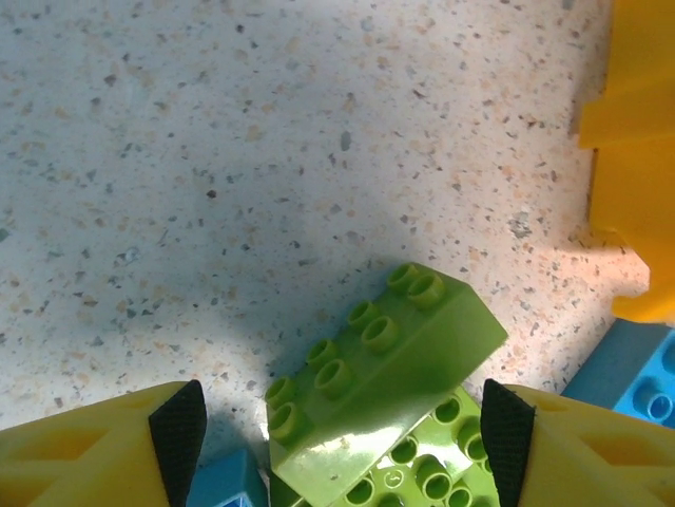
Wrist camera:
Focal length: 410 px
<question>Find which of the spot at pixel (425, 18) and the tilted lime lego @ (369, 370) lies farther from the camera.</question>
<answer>spot at pixel (425, 18)</answer>
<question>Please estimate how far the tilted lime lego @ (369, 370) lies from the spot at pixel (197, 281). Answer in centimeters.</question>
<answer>5.5</answer>
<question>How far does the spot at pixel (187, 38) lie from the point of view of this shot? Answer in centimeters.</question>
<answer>10.9</answer>
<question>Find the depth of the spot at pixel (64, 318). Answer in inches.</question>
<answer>4.4</answer>
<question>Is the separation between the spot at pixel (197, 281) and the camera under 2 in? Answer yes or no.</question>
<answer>No.</answer>
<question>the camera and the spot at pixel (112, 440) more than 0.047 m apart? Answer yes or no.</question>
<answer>Yes.</answer>
